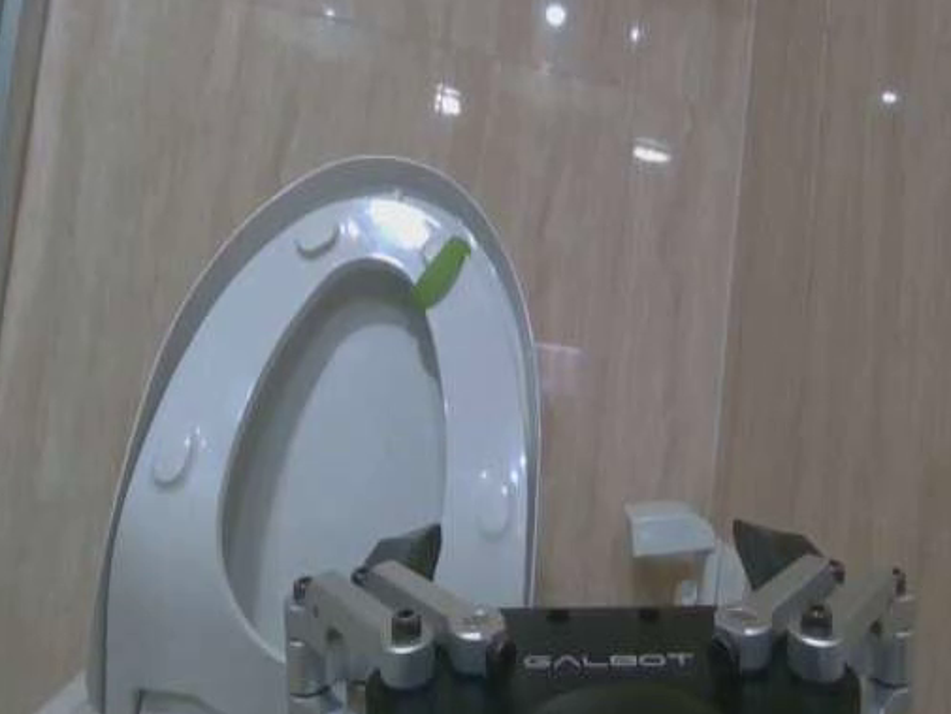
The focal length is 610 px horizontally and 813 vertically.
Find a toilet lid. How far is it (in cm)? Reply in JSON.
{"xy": [341, 398], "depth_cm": 64.7}
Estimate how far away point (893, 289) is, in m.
0.568
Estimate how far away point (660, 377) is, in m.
0.893
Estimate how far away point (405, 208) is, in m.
0.665
